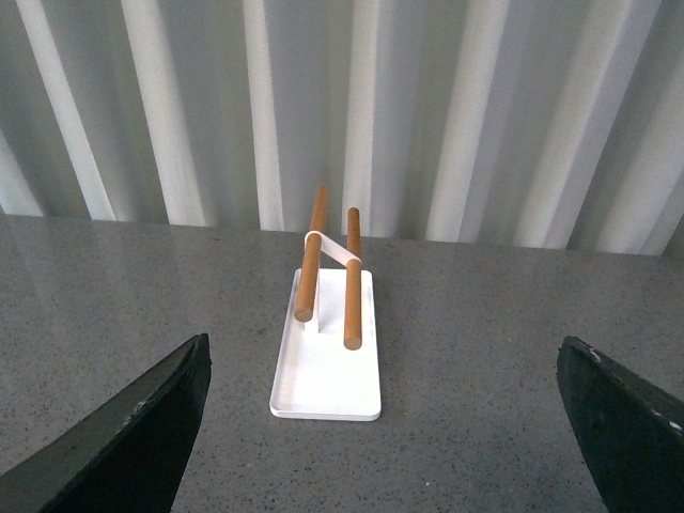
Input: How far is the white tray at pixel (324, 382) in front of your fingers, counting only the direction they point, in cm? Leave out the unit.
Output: 24.4
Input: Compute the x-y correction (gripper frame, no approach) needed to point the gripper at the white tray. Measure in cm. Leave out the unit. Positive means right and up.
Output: (-2.6, -25.8)
